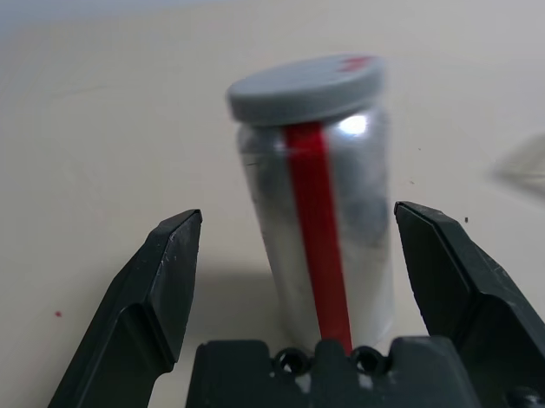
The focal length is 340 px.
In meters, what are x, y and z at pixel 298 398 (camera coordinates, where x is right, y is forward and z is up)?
(0.004, 0.055, -0.032)

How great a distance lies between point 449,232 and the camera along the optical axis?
94 millimetres

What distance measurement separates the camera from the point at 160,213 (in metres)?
0.246

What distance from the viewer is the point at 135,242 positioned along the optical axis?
22.5cm

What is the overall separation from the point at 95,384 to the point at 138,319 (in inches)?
0.67

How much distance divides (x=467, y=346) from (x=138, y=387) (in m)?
0.079

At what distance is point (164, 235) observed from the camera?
3.92 inches

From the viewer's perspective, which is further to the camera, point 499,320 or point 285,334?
point 285,334

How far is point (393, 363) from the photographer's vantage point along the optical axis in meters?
0.060

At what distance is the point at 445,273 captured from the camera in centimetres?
8.9

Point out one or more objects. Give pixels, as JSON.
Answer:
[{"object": "bottle", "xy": [318, 191]}]

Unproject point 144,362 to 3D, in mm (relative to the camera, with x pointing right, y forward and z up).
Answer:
(-31, 82, -38)

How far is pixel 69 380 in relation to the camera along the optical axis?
0.206 ft

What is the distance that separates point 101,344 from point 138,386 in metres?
0.018

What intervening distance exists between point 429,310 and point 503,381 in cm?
2.8

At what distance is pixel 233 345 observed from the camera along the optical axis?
0.064 m

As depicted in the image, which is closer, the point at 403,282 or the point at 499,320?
the point at 499,320
